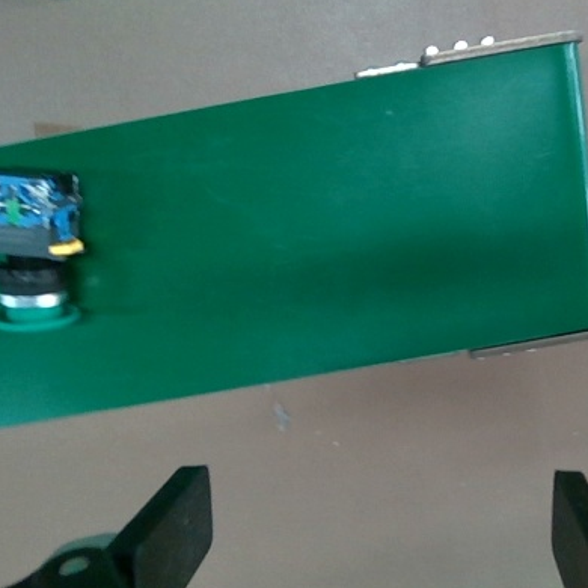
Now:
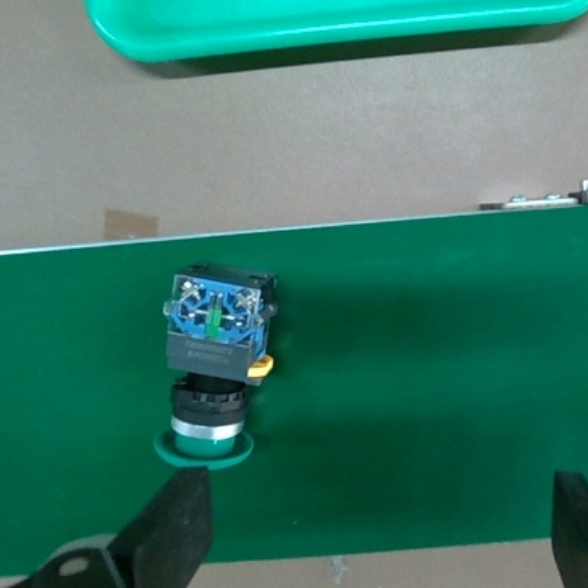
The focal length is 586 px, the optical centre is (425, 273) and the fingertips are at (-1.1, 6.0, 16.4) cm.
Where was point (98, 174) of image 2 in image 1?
[22, 91]
